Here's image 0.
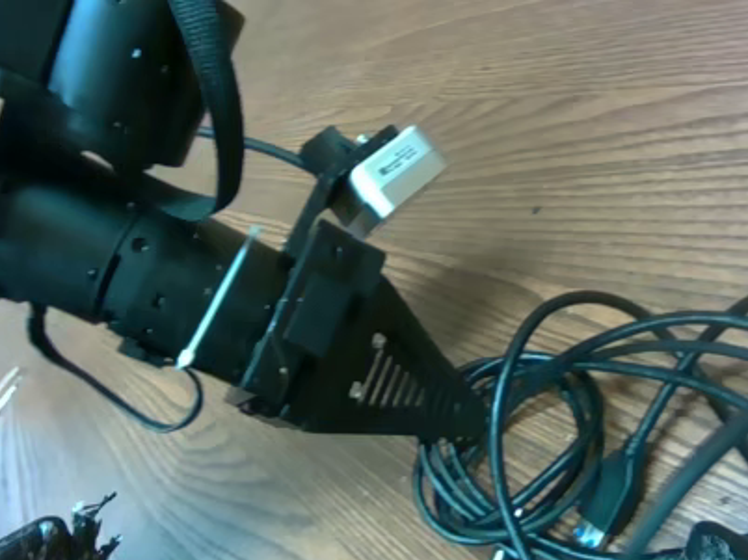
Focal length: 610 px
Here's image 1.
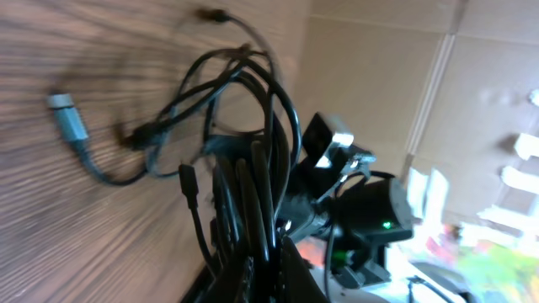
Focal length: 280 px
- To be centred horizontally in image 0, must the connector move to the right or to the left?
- left
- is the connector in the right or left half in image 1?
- left
